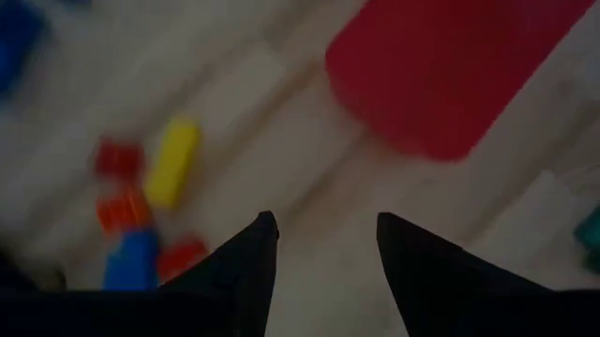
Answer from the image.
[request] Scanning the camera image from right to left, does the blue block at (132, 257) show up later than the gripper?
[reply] Yes
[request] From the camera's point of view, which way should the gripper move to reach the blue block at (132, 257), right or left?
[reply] Left
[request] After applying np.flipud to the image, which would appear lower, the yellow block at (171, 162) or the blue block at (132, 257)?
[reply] The yellow block
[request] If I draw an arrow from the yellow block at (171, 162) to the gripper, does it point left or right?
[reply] Right
